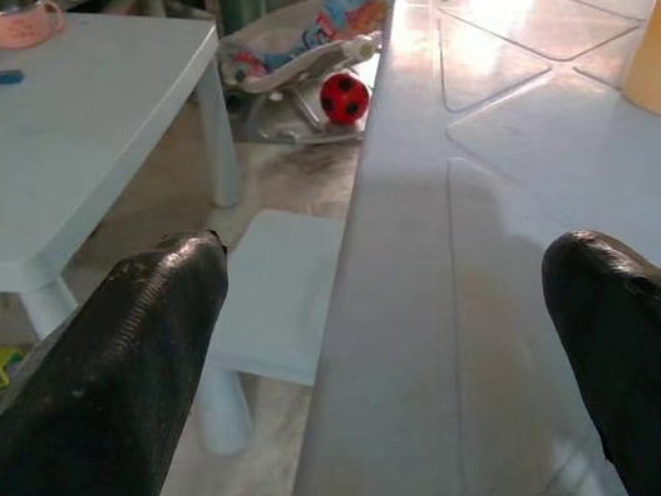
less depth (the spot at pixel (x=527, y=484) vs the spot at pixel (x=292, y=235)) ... the spot at pixel (x=527, y=484)
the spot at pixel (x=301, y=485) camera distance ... 10.2 centimetres
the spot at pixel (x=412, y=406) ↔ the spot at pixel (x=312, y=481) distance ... 2.7 centimetres
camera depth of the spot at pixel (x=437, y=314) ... 13.4 centimetres
